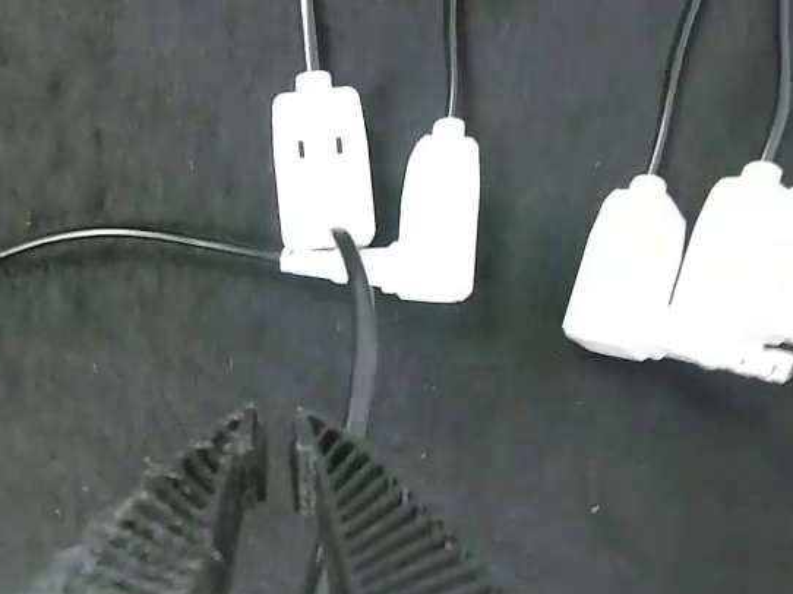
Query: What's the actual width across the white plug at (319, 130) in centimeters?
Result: 3.0 centimeters
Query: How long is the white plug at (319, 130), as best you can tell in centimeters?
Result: 5.5 centimeters
